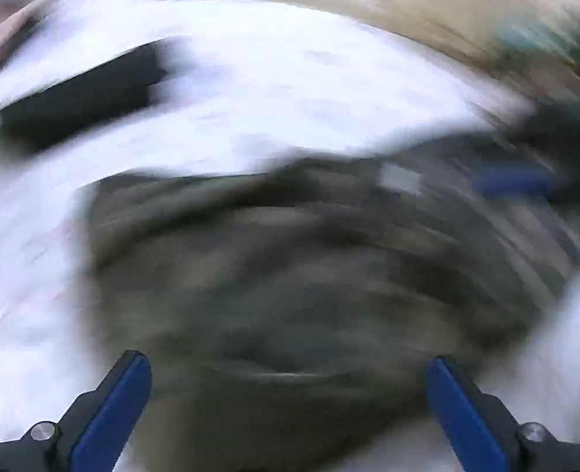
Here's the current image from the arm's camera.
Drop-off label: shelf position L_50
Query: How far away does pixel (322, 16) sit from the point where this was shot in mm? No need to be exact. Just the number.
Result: 754
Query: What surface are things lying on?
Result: A whitish, pale surface, possibly a sheet.
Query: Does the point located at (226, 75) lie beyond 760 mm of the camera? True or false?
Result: false
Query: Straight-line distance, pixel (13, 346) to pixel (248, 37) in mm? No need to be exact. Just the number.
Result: 647
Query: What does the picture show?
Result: A blurry view of crumpled dark cloth on a whitish surface, with two blue gripper fingers at the bottom.
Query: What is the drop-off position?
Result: L_50
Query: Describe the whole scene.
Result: A large piece of dark grey-green fabric lies crumpled across a pale surface, and the view is quite blurry. A black object sits at the upper left, and there is a bluish patch at the right. Two blue gripper fingers reach in from the bottom corners.
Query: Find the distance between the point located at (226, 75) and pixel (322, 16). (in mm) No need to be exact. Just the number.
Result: 403
